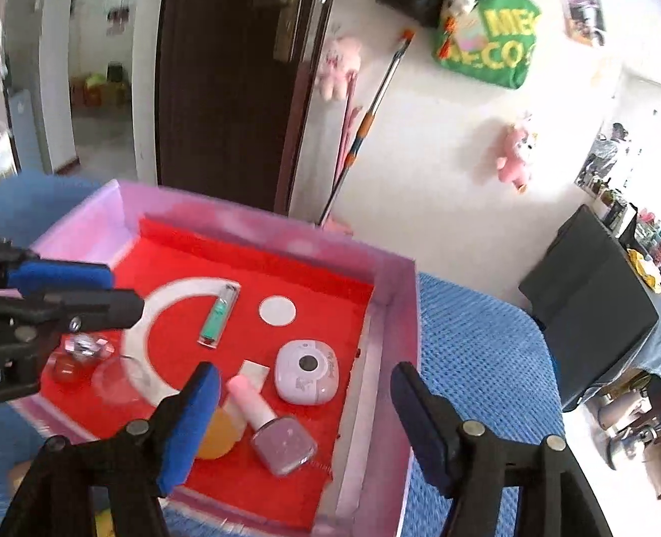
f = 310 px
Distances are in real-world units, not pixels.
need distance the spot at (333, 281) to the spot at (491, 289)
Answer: About 1393mm
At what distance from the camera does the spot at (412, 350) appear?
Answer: About 199mm
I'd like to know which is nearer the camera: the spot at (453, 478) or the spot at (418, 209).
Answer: The spot at (453, 478)
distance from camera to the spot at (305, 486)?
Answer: About 168mm
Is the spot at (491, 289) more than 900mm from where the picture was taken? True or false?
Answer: True
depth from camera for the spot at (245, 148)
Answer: About 902mm
